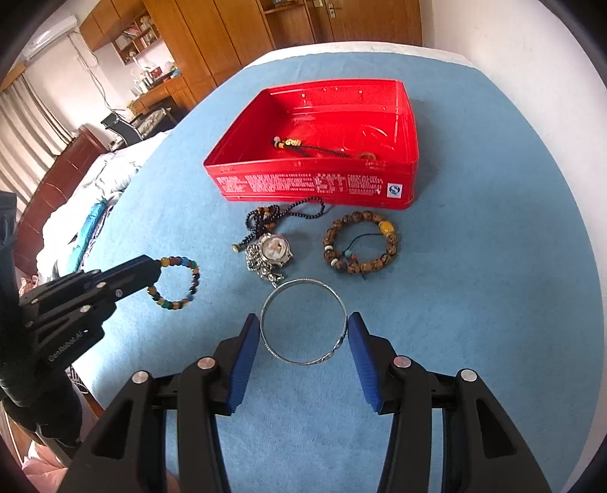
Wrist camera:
Input: Tell me the distance from the camera to the spot at pixel (371, 253). (Unit: inches) Roughly is fine.
Output: 9
Input: Where along the depth axis is the spot at pixel (403, 142), counting from the camera? (Unit: inches) Roughly is fine.
Output: 12
Input: Say whether the spot at pixel (336, 258) sits closer to the lens than the spot at pixel (269, 436) does. (yes/no)
Output: No.
